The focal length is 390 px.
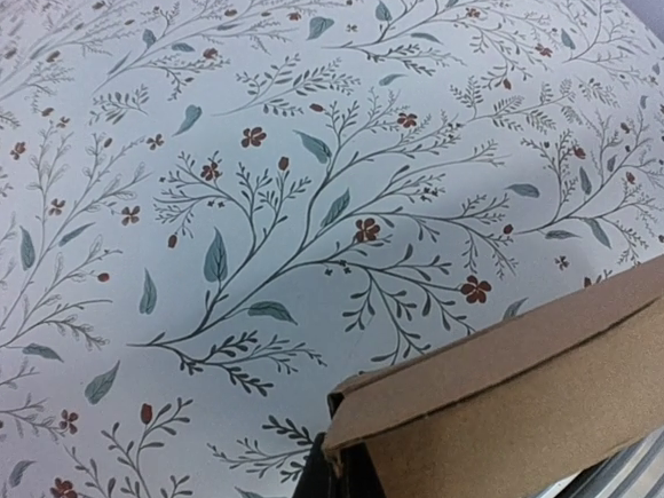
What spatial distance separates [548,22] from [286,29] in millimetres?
269

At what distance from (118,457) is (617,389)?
0.24 metres

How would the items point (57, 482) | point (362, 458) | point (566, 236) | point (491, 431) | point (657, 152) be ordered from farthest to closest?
point (657, 152) > point (566, 236) > point (57, 482) > point (491, 431) > point (362, 458)

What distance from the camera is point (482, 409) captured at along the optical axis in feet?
0.33

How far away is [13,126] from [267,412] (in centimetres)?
30.5

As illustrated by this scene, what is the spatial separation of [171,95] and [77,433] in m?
0.23

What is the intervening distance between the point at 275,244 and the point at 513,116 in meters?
0.20

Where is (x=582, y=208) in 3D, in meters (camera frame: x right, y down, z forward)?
(0.181, -0.029, 0.242)

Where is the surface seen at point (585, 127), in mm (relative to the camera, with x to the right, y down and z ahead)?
(212, -102, 269)

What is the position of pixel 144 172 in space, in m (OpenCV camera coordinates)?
(-0.122, -0.050, 0.233)

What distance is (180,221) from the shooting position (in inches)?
8.76

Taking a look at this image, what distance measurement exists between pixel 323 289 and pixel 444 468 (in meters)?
0.13

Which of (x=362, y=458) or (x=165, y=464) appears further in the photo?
(x=165, y=464)

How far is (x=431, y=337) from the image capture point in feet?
0.68

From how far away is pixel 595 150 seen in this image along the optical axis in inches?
10.29

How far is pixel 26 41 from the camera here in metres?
0.28

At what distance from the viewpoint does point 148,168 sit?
233 mm

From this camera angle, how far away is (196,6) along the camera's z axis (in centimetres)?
28.9

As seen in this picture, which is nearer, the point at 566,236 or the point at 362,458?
the point at 362,458

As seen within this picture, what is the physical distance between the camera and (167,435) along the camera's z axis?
0.599 ft

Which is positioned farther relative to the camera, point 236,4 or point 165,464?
point 236,4

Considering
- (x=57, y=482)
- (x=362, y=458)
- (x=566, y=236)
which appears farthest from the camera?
(x=566, y=236)

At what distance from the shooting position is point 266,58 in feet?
0.88
